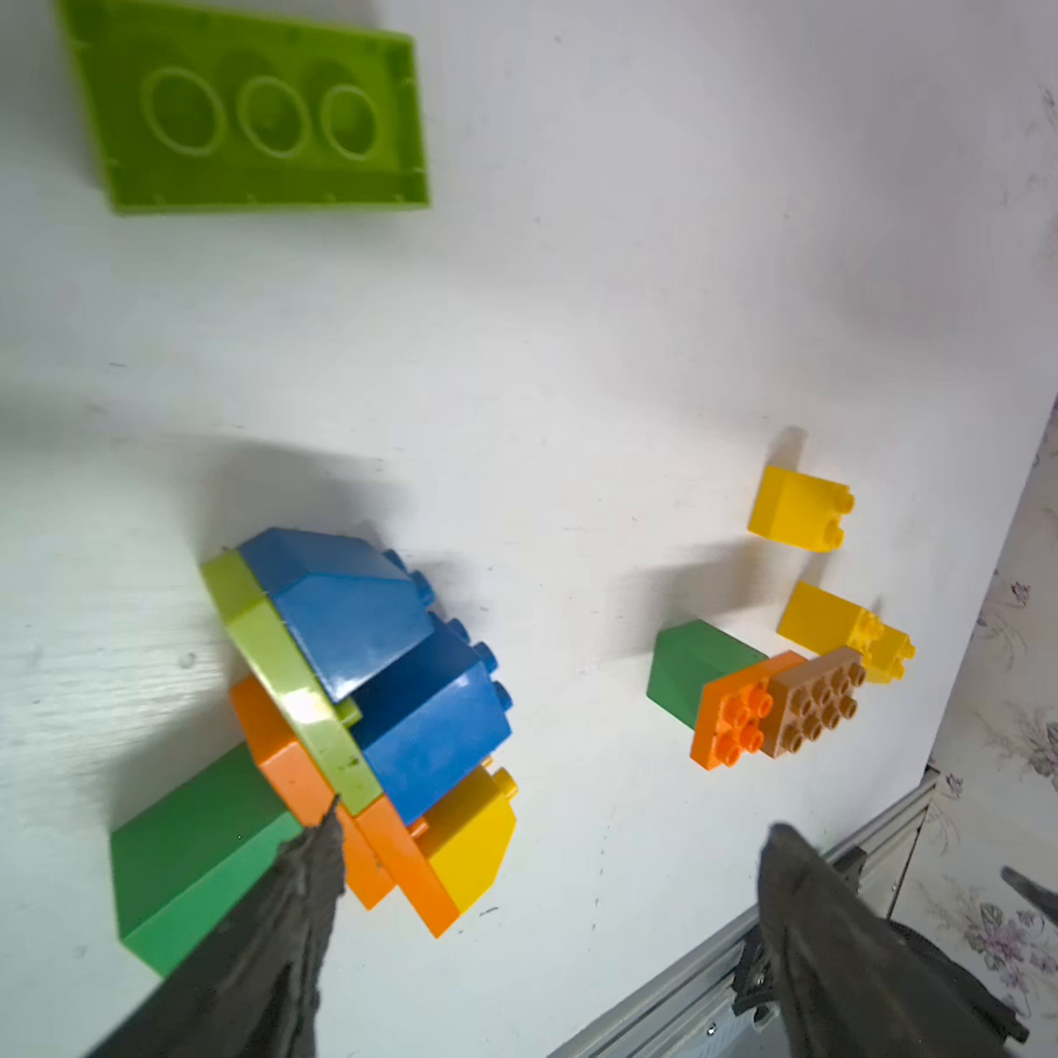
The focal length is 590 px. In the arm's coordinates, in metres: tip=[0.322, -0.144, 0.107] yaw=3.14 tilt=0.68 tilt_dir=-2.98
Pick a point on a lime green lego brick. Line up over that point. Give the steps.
Lime green lego brick: at (247, 112)
Where the gripper would land: (379, 661)
Gap right in the image ≈ -0.005 m
Gap up in the image ≈ 0.111 m
Image right, in the arm's axes = (cos(yaw), sin(yaw)) = (cos(3.14), sin(3.14)) = (-1.000, 0.002)
Image up, in the arm's axes = (-sin(yaw), cos(yaw)) = (-0.002, -1.000)
Move = gap right × image right + gap up × image up = -0.005 × (-1.000, 0.002) + 0.111 × (-0.002, -1.000) = (0.005, -0.111) m
Goal = tip + move = (0.322, -0.144) + (0.005, -0.111) = (0.327, -0.255) m
Length of the move = √(0.005² + (-0.111)²) = 0.111 m
Lined up already (within 0.02 m)? 0.111 ≥ 0.02, so no
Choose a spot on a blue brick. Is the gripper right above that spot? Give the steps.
Blue brick: at (346, 597)
Where the gripper would land: (379, 661)
Gap right in the image ≈ -0.006 m
Gap up in the image ≈ 0.019 m
Image right, in the arm's axes = (cos(yaw), sin(yaw)) = (cos(3.14), sin(3.14)) = (-1.000, 0.002)
Image up, in the arm's axes = (-sin(yaw), cos(yaw)) = (-0.002, -1.000)
Move = gap right × image right + gap up × image up = -0.006 × (-1.000, 0.002) + 0.019 × (-0.002, -1.000) = (0.006, -0.019) m
Goal = tip + move = (0.322, -0.144) + (0.006, -0.019) = (0.328, -0.163) m
Length of the move = √(0.006² + (-0.019)²) = 0.01992 m
Lined up (within 0.02 m)? 0.01992 < 0.02, so yes
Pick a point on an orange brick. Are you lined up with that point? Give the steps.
Orange brick: at (734, 699)
Where the gripper would land: (379, 661)
Gap right in the image ≈ 0.132 m
Gap up in the image ≈ -0.063 m
Image right, in the arm's axes = (cos(yaw), sin(yaw)) = (cos(3.14), sin(3.14)) = (-1.000, 0.002)
Image up, in the arm's axes = (-sin(yaw), cos(yaw)) = (-0.002, -1.000)
Move = gap right × image right + gap up × image up = 0.132 × (-1.000, 0.002) + (-0.063) × (-0.002, -1.000) = (-0.132, 0.063) m
Goal = tip + move = (0.322, -0.144) + (-0.132, 0.063) = (0.190, -0.081) m
Length of the move = √((-0.132)² + 0.063²) = 0.146 m
Lined up (within 0.02 m)? 0.146 ≥ 0.02, so no
